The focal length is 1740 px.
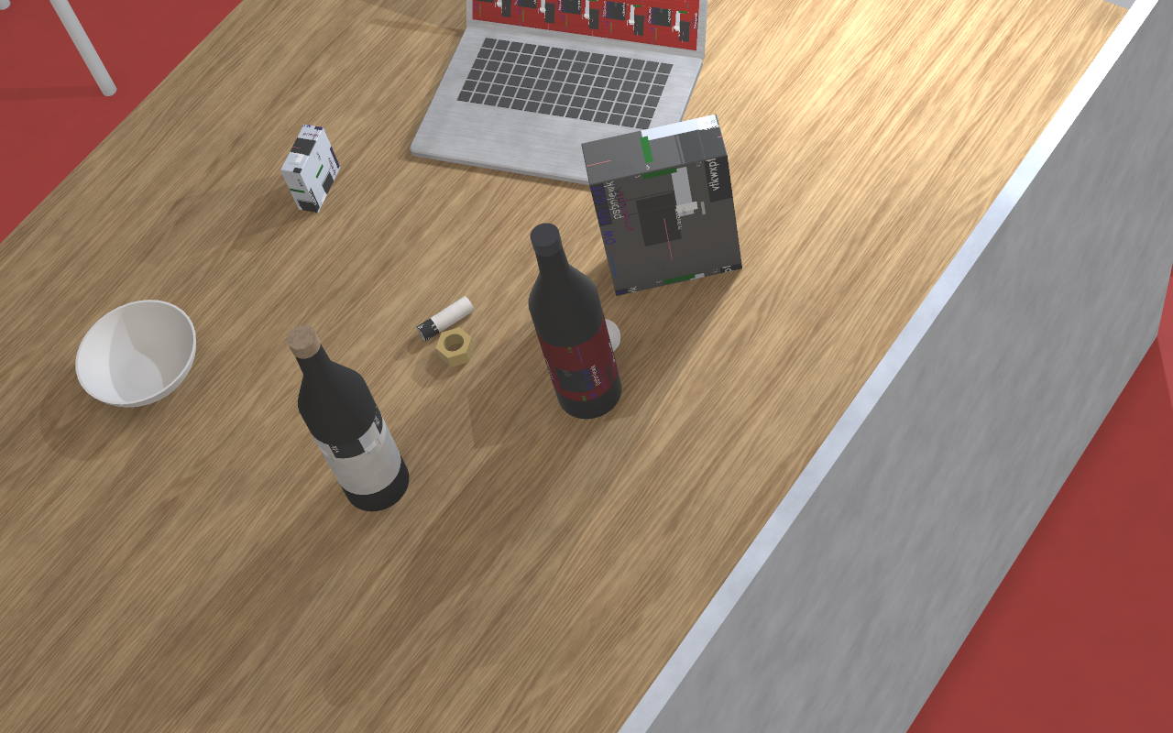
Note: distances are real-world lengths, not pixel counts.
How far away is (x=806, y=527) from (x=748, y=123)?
0.746m

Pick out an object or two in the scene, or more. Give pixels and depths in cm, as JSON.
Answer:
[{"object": "battery", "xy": [444, 318], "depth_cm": 207.9}, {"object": "bowl", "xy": [137, 354], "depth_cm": 214.0}]

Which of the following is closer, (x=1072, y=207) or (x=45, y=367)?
(x=1072, y=207)

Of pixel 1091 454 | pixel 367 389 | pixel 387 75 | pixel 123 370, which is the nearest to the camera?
pixel 367 389

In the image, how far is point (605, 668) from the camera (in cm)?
182.5

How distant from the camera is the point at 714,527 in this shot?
1895 millimetres

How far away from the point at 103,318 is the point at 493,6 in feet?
2.161

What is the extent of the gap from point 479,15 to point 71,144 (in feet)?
4.191

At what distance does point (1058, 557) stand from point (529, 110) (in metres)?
1.020

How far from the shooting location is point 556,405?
6.599ft

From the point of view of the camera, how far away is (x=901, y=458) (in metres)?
1.774

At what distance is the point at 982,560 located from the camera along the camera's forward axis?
7.710 ft

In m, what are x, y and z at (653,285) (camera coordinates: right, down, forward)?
(0.080, -0.097, 2.075)

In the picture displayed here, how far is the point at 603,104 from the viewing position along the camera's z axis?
223.3 centimetres

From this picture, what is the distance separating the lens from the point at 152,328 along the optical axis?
2143 millimetres

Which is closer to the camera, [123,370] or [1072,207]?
[1072,207]

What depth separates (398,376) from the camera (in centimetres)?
206.8

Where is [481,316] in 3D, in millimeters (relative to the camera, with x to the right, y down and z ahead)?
(-126, -60, 2097)
